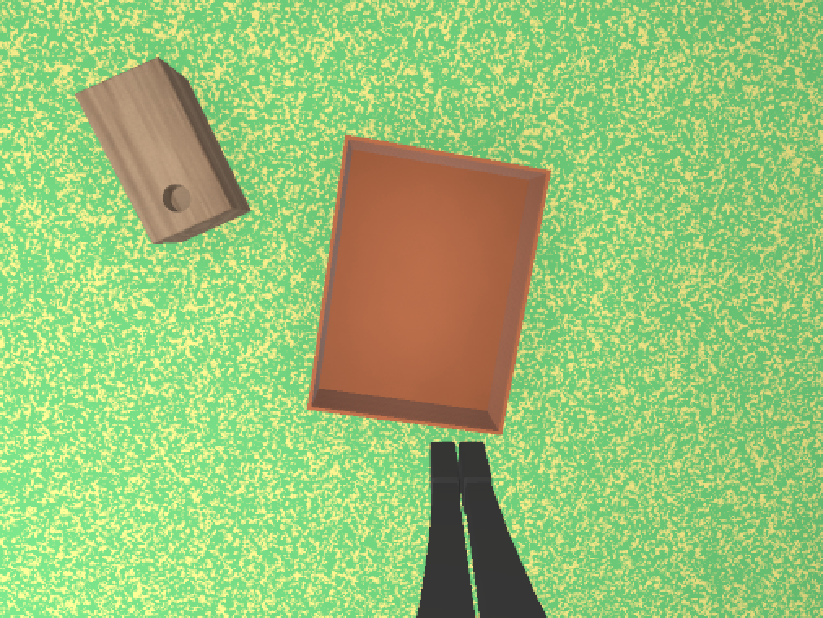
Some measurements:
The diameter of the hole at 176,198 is 1.1 centimeters.
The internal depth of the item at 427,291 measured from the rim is 2.6 centimeters.
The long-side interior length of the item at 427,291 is 11.2 centimeters.
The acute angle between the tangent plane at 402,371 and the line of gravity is 90°.
